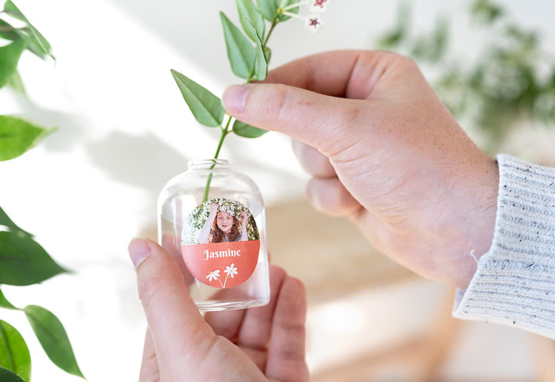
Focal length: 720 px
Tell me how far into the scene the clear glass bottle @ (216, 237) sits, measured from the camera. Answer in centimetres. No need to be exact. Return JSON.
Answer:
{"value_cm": 31}
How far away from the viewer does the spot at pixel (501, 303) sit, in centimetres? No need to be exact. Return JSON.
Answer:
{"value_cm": 35}
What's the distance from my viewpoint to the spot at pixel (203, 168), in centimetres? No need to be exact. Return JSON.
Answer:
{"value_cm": 34}
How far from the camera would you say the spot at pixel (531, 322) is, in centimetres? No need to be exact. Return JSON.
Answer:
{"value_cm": 36}
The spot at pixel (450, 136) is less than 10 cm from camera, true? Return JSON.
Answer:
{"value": false}
